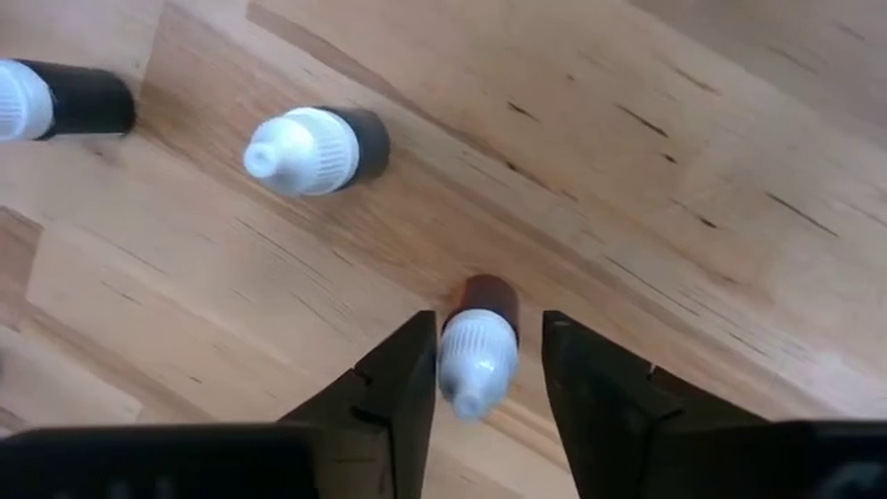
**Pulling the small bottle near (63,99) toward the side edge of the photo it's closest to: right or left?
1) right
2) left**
2) left

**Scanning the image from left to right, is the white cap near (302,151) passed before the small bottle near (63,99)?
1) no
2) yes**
1) no

